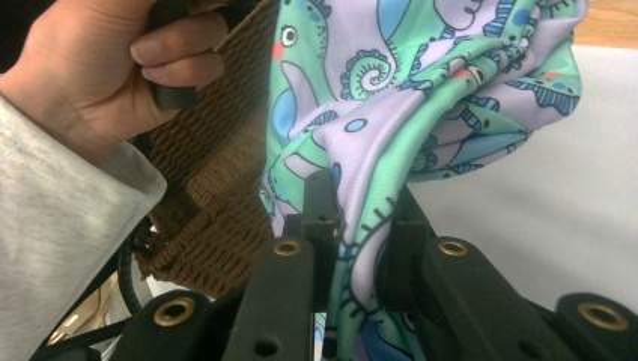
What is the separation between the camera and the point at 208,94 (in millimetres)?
474

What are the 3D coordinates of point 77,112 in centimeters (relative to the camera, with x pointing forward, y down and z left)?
(17.0, -3.6, 12.6)

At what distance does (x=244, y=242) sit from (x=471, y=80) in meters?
0.254

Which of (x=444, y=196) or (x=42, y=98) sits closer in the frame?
(x=42, y=98)

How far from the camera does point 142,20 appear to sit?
152 mm

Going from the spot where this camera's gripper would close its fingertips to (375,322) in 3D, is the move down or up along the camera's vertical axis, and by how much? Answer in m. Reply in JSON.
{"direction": "down", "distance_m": 0.030}

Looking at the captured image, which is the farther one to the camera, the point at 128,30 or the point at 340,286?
the point at 128,30

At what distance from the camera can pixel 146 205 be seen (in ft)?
0.715

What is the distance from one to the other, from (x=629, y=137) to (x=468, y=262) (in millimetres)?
284

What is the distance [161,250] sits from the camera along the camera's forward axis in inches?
10.10

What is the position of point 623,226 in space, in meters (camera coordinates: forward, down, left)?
(0.221, 0.031, -0.207)

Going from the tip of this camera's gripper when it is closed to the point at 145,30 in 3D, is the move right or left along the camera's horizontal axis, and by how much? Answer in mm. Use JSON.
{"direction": "left", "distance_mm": 93}

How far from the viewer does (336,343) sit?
0.255 feet

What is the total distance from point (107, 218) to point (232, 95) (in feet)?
1.100

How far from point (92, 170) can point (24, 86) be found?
5.1 cm

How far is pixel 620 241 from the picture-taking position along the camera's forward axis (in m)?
0.217

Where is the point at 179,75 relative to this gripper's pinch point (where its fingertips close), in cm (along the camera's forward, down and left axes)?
(5.6, -6.0, 8.1)

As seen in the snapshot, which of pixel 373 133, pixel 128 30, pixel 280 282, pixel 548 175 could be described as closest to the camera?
pixel 280 282

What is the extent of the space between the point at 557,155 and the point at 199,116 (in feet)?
1.424

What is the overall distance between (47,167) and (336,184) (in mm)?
171

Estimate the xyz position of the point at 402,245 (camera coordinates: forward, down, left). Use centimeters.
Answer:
(7.8, 1.6, -2.0)

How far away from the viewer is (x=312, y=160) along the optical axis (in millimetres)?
113

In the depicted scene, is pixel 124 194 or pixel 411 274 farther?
pixel 124 194

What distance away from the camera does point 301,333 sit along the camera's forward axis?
0.163 ft

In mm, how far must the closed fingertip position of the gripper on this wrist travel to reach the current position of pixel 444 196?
213

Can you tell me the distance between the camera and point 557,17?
95 millimetres

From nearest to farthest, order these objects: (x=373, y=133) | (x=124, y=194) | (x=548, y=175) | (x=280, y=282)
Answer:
(x=280, y=282)
(x=373, y=133)
(x=124, y=194)
(x=548, y=175)
